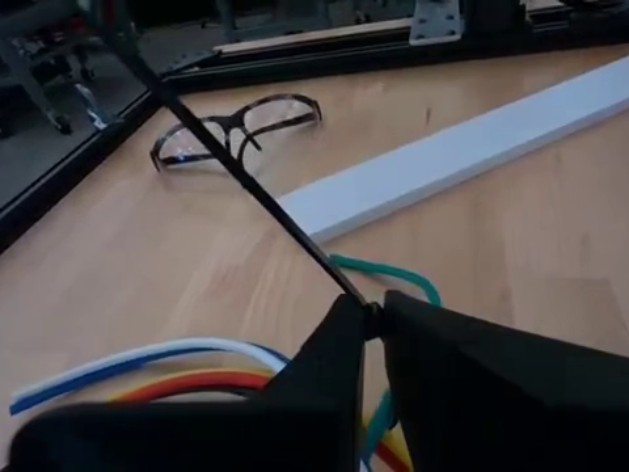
The depth at point (362,327) is 77 mm.
Measured from the camera, point (285,258) is 246 mm away.
In this image, the depth of point (442,156) is roughly 280 mm.
The range from the camera to point (609,127) is 275 mm.
Point (303,302) and point (285,258) are 37 mm apart.
